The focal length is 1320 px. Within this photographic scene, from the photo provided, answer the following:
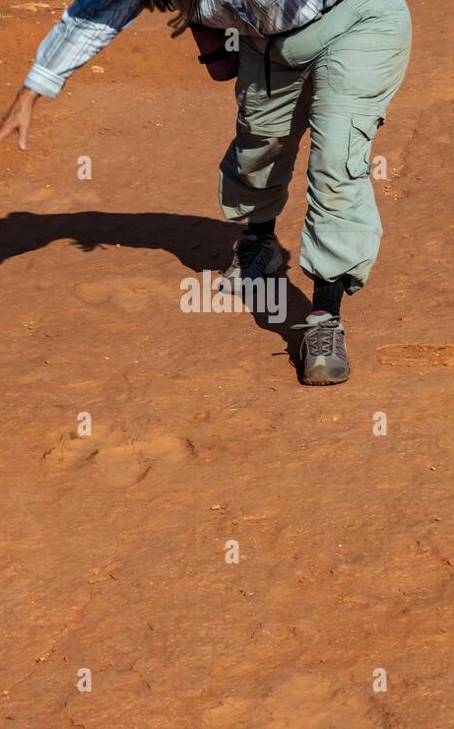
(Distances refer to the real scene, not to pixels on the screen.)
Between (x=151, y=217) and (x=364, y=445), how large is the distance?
2.11 metres

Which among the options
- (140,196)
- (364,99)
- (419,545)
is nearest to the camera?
(419,545)

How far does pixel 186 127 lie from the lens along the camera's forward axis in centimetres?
659

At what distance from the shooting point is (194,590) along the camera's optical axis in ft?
10.1

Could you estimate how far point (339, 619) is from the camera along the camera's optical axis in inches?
116

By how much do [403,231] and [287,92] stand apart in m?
1.28

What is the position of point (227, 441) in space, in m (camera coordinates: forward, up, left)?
(3.73, -0.22, 0.00)

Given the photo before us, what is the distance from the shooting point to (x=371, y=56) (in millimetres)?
3771

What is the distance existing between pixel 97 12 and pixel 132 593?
5.57 ft

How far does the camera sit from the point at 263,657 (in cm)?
285

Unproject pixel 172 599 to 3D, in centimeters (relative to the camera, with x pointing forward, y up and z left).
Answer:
(306, -54, 13)

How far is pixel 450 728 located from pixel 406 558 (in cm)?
59

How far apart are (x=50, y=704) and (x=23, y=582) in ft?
1.47

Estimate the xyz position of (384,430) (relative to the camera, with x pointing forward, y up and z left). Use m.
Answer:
(3.74, -0.19, -0.45)

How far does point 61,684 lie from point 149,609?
307 millimetres

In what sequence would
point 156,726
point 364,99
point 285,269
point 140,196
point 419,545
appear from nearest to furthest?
point 156,726 < point 419,545 < point 364,99 < point 285,269 < point 140,196

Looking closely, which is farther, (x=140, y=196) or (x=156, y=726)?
(x=140, y=196)

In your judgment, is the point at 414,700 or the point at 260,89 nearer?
the point at 414,700

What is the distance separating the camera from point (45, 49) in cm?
380

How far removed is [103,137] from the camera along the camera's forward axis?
6505 mm

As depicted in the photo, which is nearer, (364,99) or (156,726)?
(156,726)

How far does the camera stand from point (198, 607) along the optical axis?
303cm

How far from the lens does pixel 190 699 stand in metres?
2.75
